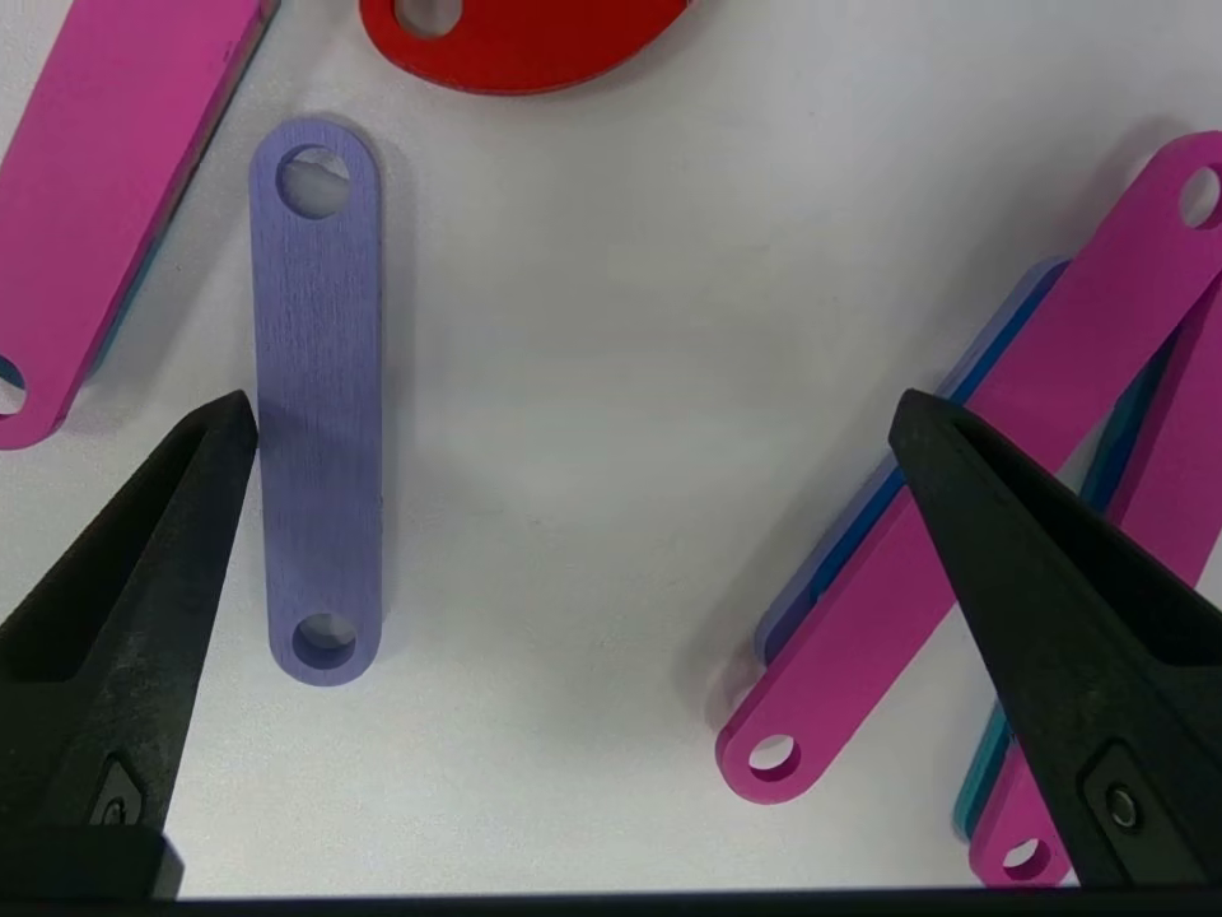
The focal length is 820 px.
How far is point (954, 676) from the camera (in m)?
0.159
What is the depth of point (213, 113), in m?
0.112
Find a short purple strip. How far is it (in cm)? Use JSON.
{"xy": [320, 406], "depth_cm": 12.6}
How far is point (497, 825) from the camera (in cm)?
15.5
